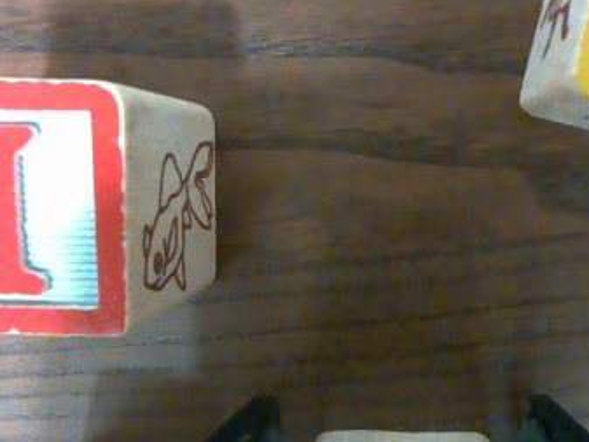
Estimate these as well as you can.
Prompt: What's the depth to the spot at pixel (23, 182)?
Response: I'd estimate 7.0 cm.

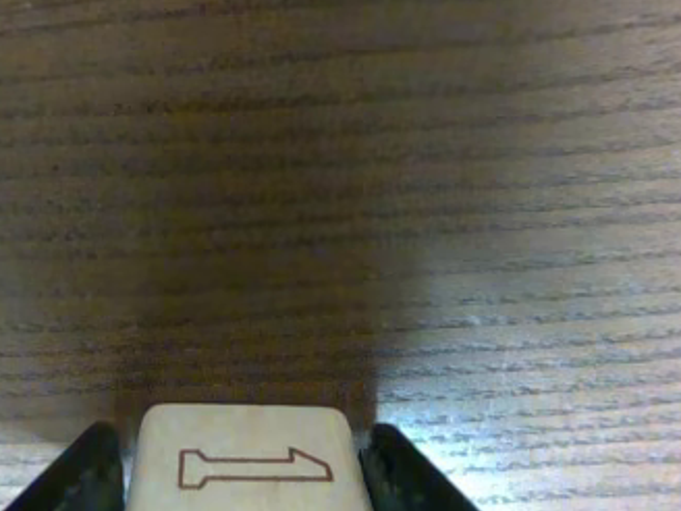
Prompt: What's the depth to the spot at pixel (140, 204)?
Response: I'd estimate 8.6 cm.

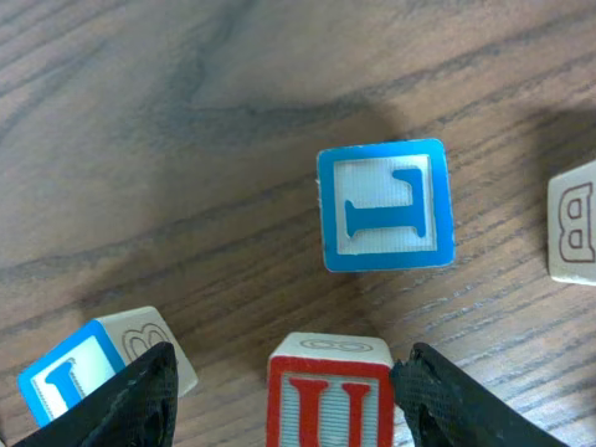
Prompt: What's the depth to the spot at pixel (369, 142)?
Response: I'd estimate 12.8 cm.

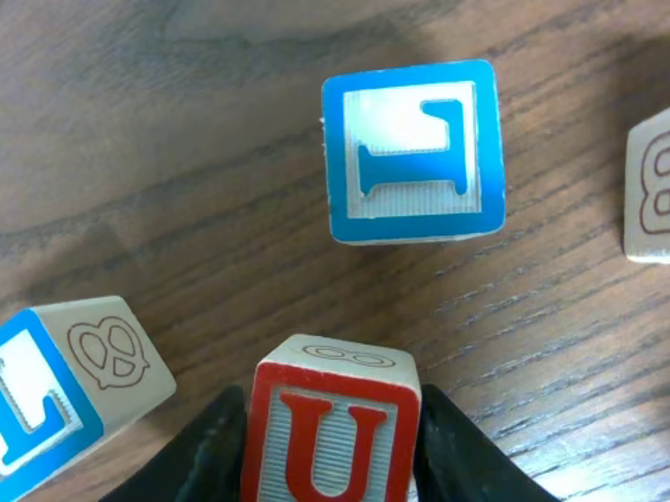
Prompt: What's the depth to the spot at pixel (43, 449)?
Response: I'd estimate 8.6 cm.

